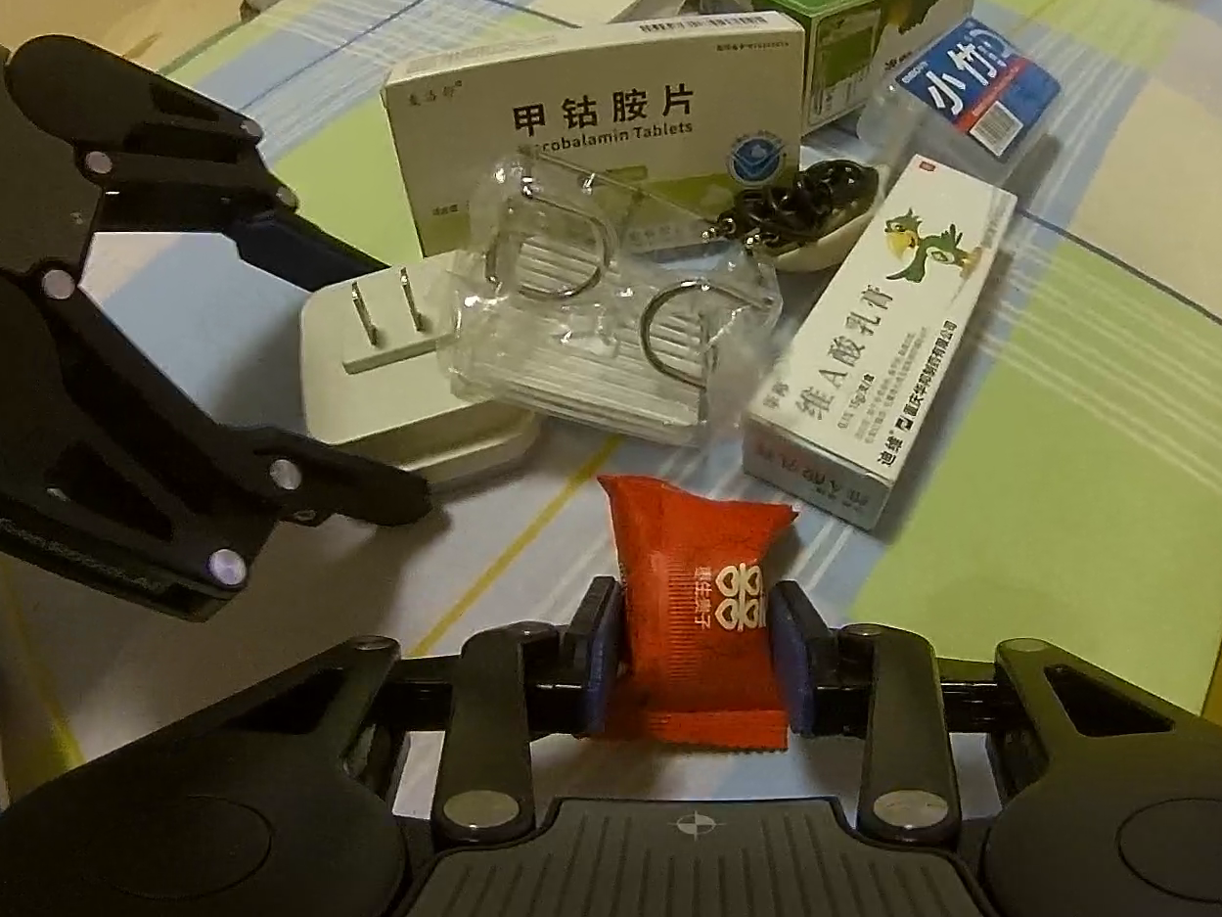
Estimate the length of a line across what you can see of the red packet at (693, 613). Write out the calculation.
Physical size ≈ 5.0 cm
Edges: (689, 747), (698, 496)
Size in the image = √((698 - 689)² + (747 - 496)²) = 251 px
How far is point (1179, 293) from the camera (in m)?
0.229
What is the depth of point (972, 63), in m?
0.237
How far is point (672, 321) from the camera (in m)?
0.175
